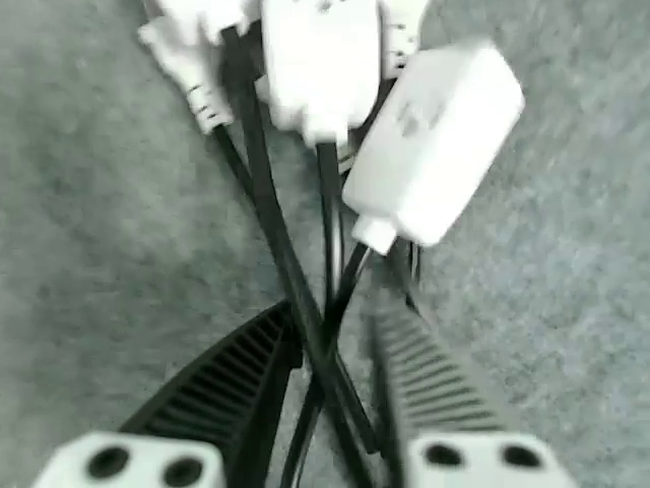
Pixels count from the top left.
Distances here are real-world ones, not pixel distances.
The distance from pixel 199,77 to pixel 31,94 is 74 mm.
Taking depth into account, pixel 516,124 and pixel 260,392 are 109 mm apart.
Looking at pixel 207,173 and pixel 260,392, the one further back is pixel 207,173.
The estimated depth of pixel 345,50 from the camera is 121 mm.
